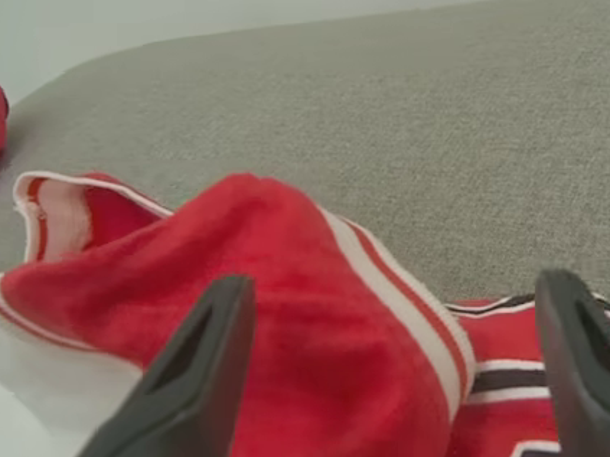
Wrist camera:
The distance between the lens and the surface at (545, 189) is 22 centimeters.
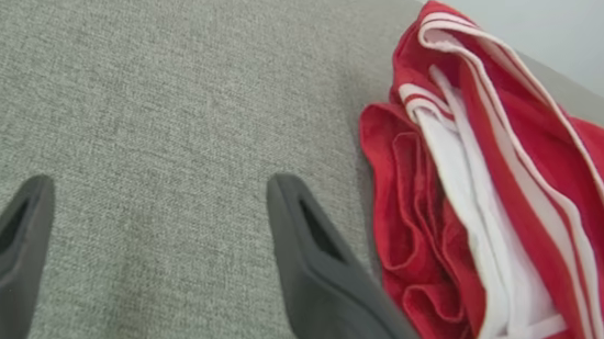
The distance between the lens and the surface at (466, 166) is 21 centimeters.
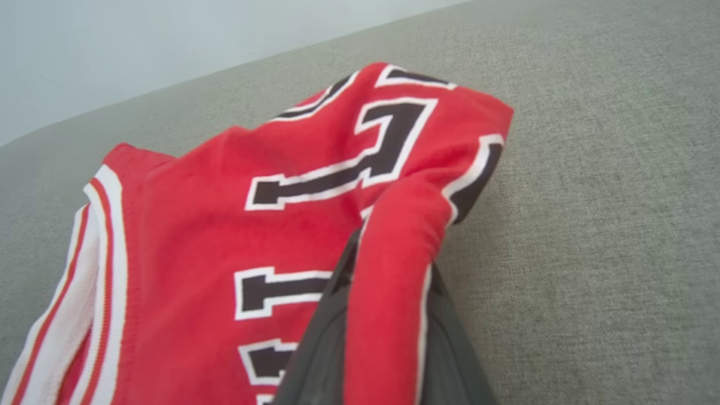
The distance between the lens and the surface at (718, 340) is 9 centimeters.
